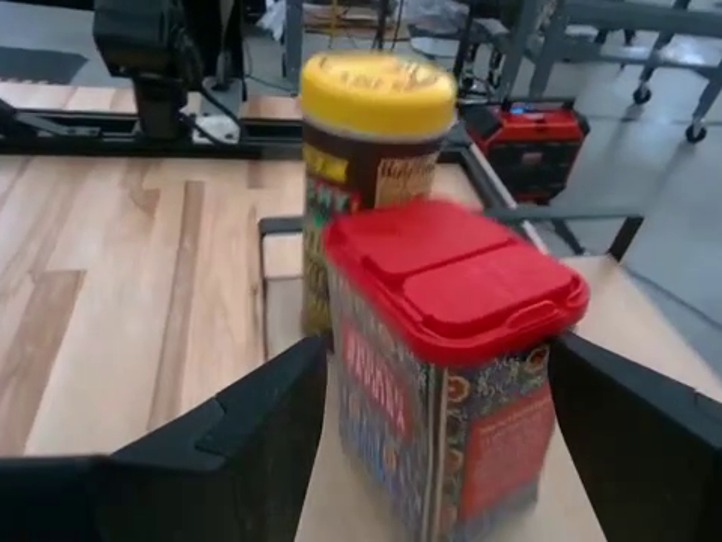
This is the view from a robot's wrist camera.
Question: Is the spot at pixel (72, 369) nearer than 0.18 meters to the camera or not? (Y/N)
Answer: N.

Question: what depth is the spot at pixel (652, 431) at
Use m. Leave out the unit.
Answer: 0.068

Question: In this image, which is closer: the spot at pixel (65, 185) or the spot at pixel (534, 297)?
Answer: spot at pixel (534, 297)

